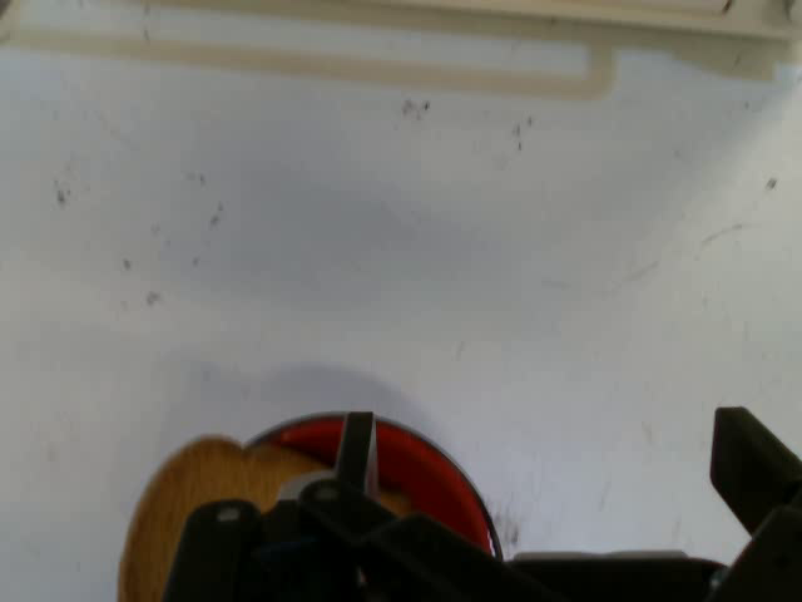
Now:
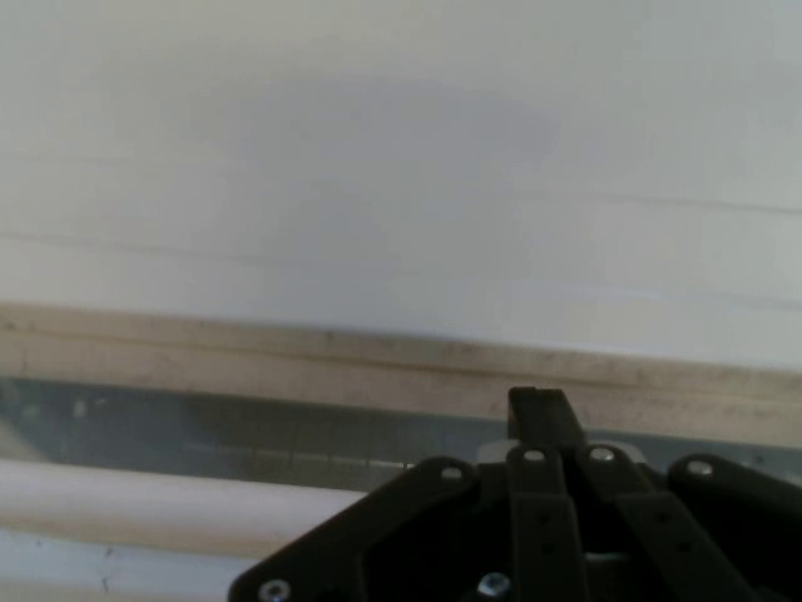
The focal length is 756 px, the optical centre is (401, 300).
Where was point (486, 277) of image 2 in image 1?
out of view
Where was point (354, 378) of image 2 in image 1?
out of view
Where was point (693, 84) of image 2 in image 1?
out of view
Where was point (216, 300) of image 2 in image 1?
out of view
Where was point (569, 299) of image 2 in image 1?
out of view
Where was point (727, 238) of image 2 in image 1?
out of view
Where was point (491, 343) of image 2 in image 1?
out of view
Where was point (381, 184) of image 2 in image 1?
out of view
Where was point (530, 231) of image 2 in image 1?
out of view
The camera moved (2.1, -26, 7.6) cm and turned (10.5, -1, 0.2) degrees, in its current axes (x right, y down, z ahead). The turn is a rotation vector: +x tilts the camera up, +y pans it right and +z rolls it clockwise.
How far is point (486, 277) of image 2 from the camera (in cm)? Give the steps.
Same point in image 1: out of view, so can't triangulate
Estimated depth: about 23.1 cm
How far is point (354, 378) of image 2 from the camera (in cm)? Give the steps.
Same point in image 1: out of view, so can't triangulate
Estimated depth: about 24.1 cm
